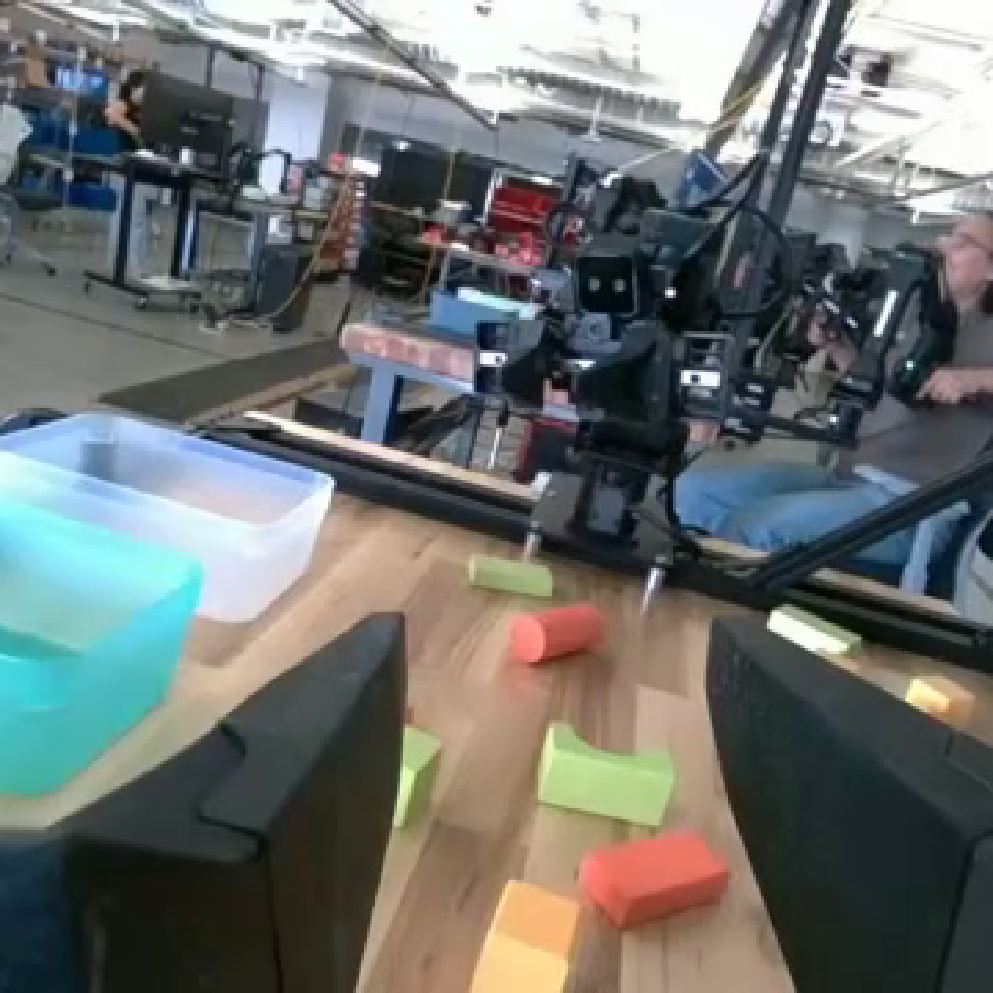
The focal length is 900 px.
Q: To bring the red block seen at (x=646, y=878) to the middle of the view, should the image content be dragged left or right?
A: left
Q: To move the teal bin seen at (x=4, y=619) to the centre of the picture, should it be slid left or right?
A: right
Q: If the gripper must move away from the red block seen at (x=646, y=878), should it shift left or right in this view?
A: left
